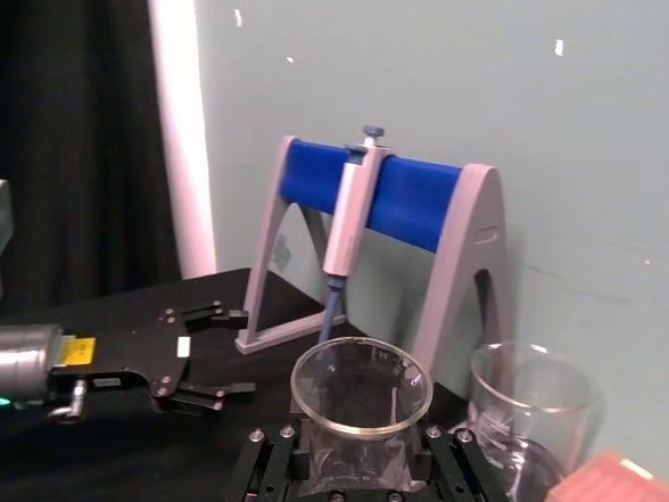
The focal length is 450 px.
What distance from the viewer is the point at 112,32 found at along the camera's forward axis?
0.869 metres

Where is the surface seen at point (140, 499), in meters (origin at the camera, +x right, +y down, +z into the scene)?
(-0.162, 0.207, 0.369)

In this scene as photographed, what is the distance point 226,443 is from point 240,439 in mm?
13

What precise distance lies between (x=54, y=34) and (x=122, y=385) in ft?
2.527

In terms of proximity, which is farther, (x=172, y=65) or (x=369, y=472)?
(x=172, y=65)

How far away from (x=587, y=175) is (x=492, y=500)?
11.99 inches

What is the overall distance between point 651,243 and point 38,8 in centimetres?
99.1

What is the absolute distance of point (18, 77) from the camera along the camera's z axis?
80.9cm

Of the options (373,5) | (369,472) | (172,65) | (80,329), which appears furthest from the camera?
(172,65)

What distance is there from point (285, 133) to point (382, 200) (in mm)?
376

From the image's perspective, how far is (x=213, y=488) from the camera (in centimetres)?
38.1

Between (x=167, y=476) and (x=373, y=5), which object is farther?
(x=373, y=5)

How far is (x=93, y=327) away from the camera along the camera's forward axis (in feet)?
2.078

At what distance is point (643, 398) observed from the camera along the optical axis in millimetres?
346

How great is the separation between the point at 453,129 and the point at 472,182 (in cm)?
14.8

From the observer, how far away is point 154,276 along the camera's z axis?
3.406 feet

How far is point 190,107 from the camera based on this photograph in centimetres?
97.9

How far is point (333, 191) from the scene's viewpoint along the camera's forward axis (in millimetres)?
465

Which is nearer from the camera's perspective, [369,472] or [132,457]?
[369,472]

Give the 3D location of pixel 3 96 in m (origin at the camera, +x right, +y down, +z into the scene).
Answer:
(-0.593, -0.278, 0.801)

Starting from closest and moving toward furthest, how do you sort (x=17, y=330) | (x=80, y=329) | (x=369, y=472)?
(x=369, y=472) < (x=17, y=330) < (x=80, y=329)

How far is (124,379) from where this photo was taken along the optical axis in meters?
0.340

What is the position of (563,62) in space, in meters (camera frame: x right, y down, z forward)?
(0.181, -0.149, 0.351)
